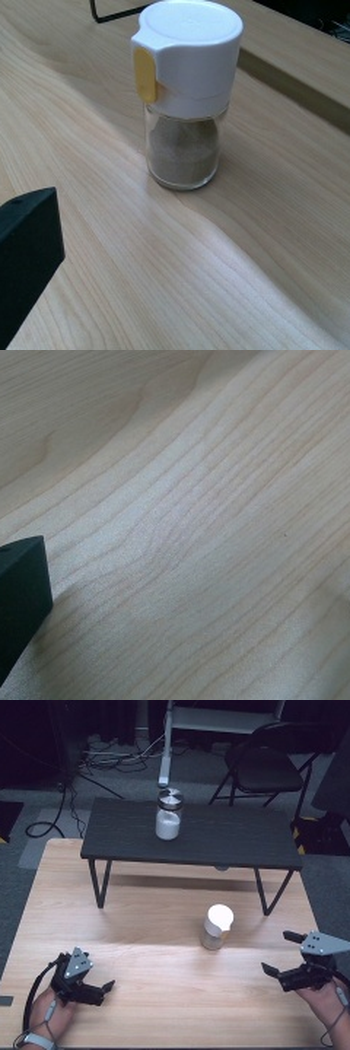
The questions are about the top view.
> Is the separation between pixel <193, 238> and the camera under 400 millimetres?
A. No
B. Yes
B. Yes
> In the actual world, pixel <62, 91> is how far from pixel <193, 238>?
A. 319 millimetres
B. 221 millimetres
B. 221 millimetres
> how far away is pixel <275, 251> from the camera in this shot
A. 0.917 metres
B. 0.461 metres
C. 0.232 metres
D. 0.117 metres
C. 0.232 metres
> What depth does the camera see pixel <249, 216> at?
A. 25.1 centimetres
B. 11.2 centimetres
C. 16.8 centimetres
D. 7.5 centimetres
A. 25.1 centimetres
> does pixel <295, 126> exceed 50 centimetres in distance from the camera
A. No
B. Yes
A. No
